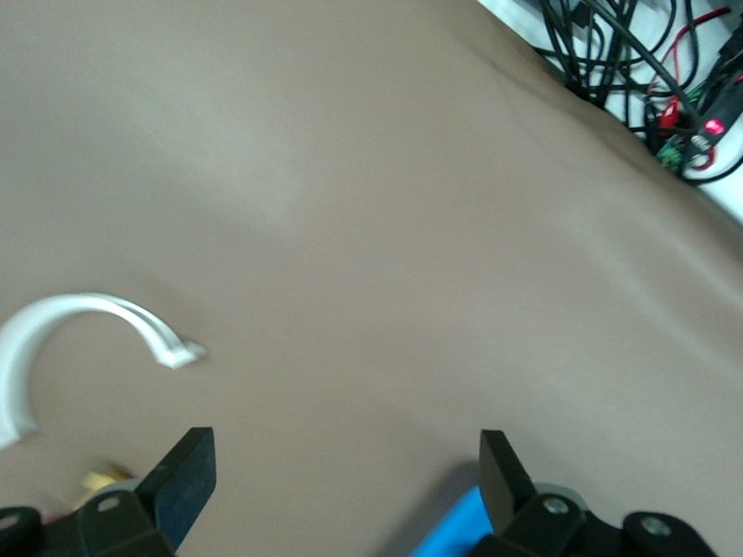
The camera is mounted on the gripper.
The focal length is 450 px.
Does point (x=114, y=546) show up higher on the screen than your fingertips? no
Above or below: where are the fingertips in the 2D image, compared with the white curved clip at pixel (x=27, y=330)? below
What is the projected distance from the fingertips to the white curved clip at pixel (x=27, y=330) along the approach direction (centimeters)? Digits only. 23.2
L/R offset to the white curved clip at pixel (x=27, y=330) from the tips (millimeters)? 299 to the left
